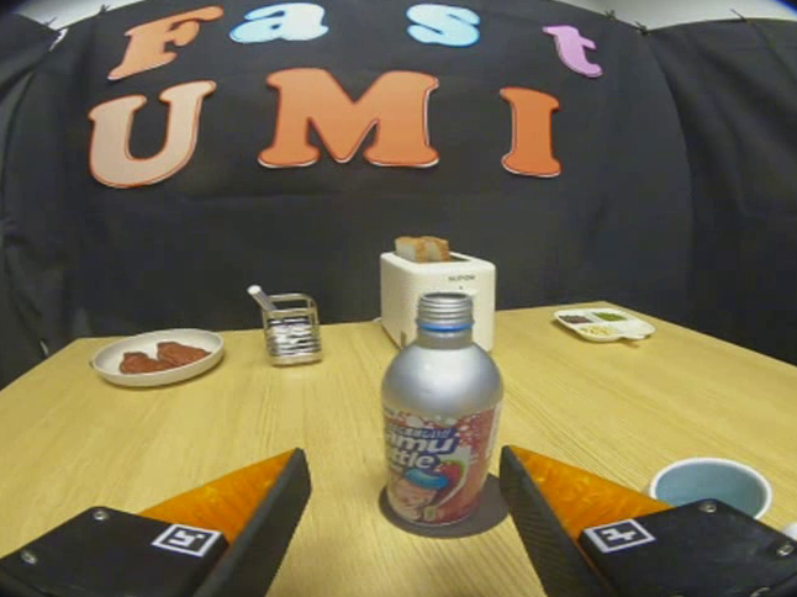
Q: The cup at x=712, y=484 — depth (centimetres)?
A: Roughly 14.1 cm from the viewpoint.
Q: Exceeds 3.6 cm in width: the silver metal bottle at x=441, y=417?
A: yes
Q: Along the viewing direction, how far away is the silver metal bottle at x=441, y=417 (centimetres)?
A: About 18.9 cm from the camera.
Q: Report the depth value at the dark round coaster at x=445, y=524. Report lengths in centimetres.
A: It's about 22.3 cm away.
